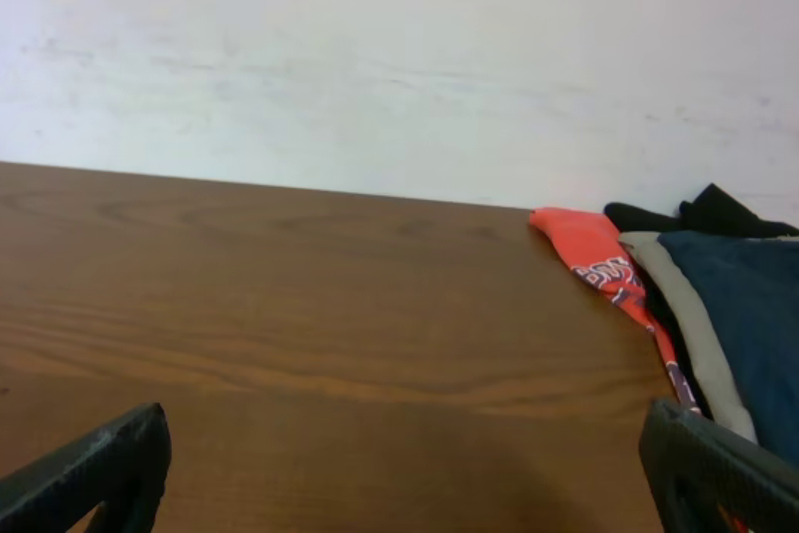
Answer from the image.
If the beige garment seen at (x=650, y=253) were pushed sideways toward the image's middle, would it go left or right?
=> left
From the viewpoint of someone looking back toward the camera, is the navy cloth seen at (x=787, y=293) on their left or right?
=> left
